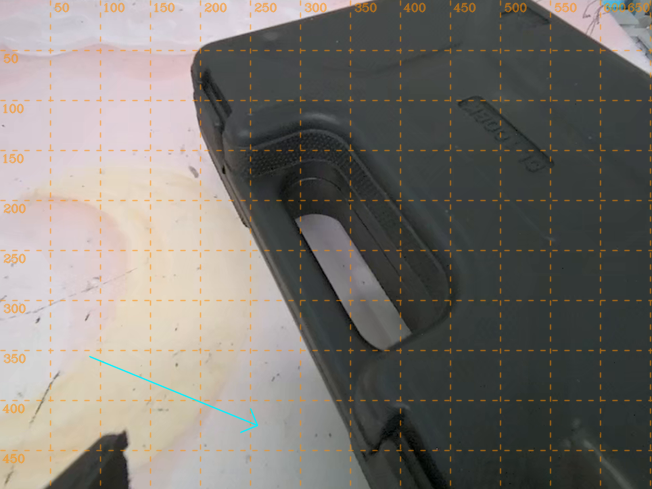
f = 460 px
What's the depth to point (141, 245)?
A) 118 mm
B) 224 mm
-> B)
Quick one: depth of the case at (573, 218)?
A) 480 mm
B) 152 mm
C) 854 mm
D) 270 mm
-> B)
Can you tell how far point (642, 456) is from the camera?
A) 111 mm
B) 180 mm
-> A)
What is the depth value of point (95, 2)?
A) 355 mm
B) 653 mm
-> A)
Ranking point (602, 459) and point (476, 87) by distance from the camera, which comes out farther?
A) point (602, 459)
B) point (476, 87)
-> B)
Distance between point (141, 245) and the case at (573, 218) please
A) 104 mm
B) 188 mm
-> B)
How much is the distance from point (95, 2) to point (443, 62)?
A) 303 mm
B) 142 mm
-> A)
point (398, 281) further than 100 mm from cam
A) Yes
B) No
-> A)
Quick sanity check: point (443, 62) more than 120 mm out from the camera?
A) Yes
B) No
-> A)
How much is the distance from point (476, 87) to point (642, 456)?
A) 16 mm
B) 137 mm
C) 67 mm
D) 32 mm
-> B)
